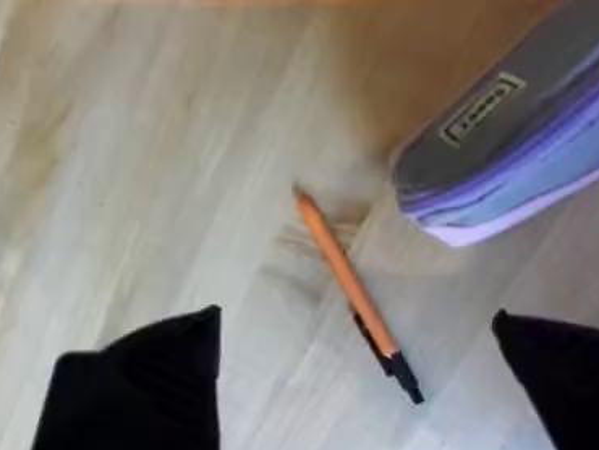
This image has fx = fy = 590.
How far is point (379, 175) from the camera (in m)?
0.36
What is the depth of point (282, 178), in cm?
38.4
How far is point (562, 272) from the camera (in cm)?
32.6
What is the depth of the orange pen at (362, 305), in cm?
37.0
